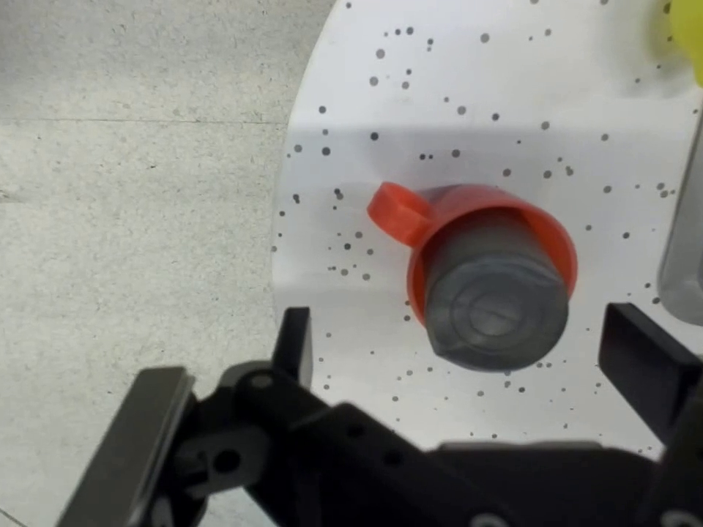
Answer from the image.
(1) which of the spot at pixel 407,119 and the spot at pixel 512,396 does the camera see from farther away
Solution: spot at pixel 512,396
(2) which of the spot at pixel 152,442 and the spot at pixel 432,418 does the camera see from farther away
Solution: spot at pixel 432,418
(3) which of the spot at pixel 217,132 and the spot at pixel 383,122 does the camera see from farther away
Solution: spot at pixel 217,132
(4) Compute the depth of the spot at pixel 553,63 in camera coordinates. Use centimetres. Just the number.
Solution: 19.1
